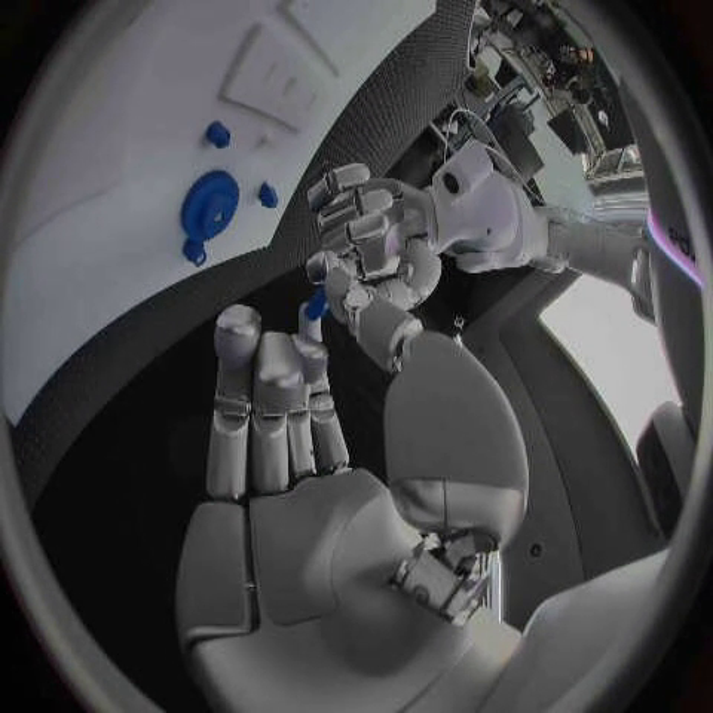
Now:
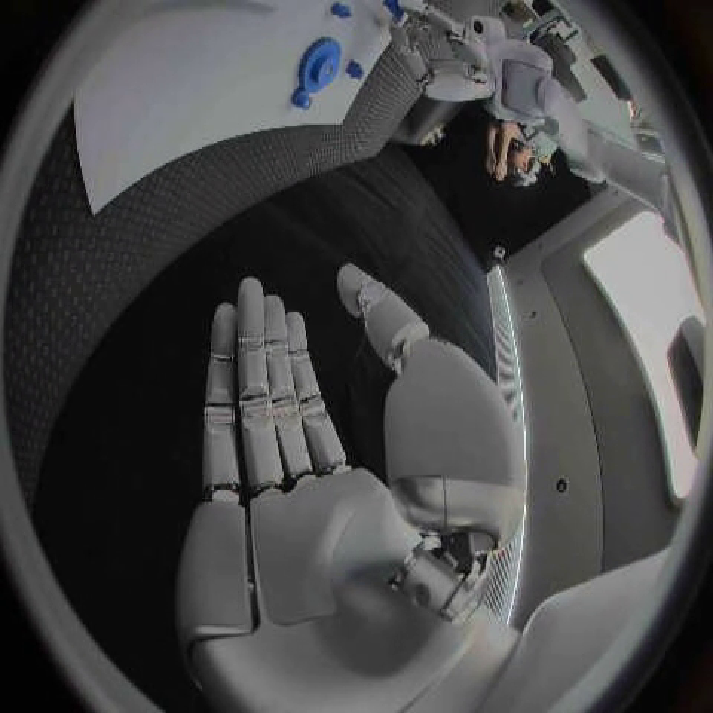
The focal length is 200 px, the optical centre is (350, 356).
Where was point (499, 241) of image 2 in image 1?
[459, 311]
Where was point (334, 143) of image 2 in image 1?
[267, 262]
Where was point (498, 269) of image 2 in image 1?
[459, 340]
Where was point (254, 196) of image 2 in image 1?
[170, 343]
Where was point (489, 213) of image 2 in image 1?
[448, 286]
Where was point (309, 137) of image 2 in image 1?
[227, 271]
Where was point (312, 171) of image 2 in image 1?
[243, 293]
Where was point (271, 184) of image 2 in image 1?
[188, 326]
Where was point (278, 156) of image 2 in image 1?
[189, 303]
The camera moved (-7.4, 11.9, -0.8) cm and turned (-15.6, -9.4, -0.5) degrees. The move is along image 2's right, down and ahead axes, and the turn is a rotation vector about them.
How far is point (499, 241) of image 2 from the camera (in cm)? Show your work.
Match in image 1: (459, 311)
Lens distortion: too large to triangulate
Depth ≈ 226.6 cm
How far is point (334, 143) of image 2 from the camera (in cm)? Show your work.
Match in image 1: (267, 262)
Lens distortion: too large to triangulate
Depth ≈ 33.5 cm
